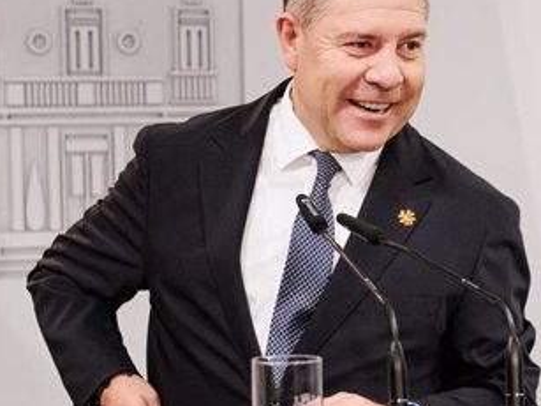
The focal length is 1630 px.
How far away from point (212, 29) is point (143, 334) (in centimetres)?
85

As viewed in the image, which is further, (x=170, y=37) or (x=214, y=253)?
(x=170, y=37)

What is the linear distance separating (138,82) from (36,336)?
732mm

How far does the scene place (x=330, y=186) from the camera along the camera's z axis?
267 centimetres

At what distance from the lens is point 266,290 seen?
2658mm

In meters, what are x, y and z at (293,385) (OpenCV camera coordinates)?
(0.03, 0.23, 2.03)

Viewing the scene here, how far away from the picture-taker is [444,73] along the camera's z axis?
4559 millimetres

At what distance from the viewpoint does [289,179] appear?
2.73 meters

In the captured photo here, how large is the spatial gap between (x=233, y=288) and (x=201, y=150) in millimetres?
310

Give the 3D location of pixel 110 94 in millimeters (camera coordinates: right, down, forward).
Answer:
(-429, -290, 4342)

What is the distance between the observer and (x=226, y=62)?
14.5ft

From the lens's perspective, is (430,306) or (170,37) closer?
(430,306)

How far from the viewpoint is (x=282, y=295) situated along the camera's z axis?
2585 mm

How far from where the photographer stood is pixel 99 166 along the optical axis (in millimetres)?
4341

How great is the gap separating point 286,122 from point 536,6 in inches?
79.6

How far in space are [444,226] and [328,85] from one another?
293 mm

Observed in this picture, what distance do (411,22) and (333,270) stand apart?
1.33 ft

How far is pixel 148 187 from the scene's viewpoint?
2.88m

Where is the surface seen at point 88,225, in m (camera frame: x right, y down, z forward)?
(-0.33, 0.04, 2.93)

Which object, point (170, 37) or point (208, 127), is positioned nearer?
point (208, 127)

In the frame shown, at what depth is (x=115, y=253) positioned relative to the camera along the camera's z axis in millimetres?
2884
